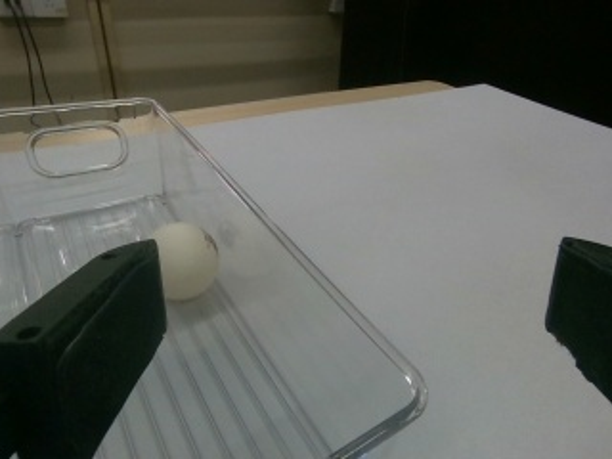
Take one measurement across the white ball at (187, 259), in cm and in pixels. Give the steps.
Real span ~ 4.0 cm
Edge pixels: (181, 223), (195, 298)
Span in the image = sqrt((195 - 181)**2 + (298 - 223)**2) = 76 px
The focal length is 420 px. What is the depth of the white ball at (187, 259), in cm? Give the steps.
Depth = focal length * real span / span in the image = 420 * 4.0 / 76 = 22.1 cm
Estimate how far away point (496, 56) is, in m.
1.109
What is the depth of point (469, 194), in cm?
36.0
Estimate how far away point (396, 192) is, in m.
0.349
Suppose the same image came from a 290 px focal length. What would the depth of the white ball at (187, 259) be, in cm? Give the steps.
Depth = focal length * real span / span in the image = 290 * 4.0 / 76 = 15.3 cm
